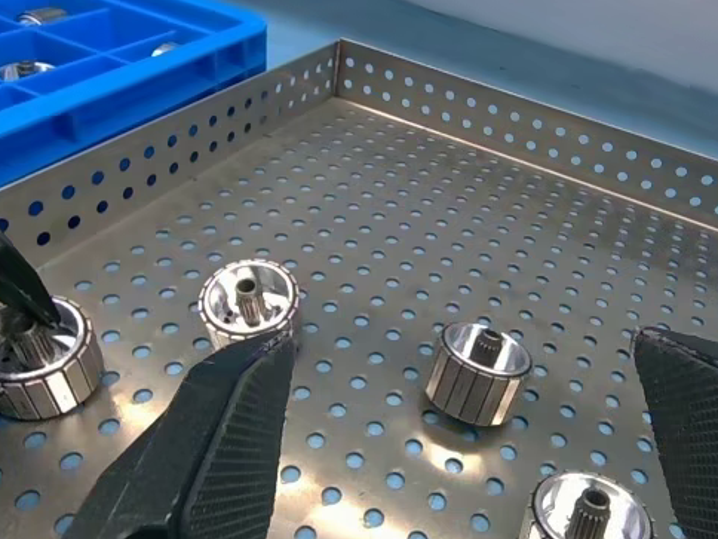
The distance from the camera to the grey perforated steel tray is 359 millimeters.
The metal roller at (479,370) is roughly 33 millimeters across.
The metal roller at (479,370) sits 209 millimeters from the camera.
